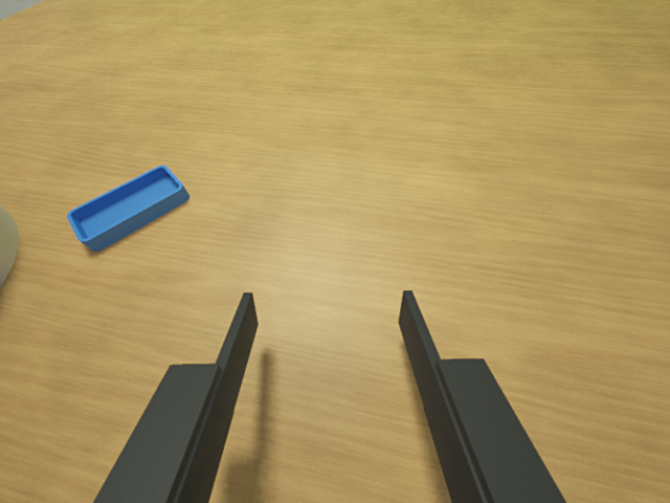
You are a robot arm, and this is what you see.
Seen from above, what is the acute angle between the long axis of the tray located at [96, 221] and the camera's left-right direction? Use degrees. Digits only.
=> 43
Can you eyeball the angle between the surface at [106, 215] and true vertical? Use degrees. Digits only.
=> 89
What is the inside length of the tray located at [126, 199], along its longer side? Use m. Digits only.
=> 0.060
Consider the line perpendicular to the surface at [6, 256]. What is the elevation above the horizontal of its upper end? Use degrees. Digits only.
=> 13
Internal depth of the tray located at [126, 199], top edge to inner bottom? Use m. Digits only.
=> 0.008
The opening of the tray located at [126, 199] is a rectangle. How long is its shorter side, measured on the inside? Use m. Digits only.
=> 0.029
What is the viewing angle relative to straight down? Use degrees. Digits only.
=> 33
